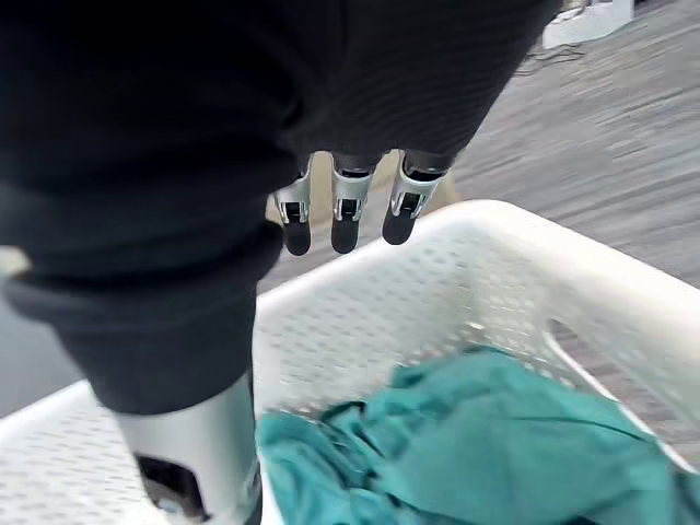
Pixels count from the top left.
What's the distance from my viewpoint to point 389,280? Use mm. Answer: 231
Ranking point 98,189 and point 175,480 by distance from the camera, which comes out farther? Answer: point 175,480
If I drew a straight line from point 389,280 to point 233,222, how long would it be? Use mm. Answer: 185
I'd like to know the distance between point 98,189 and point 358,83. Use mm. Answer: 47
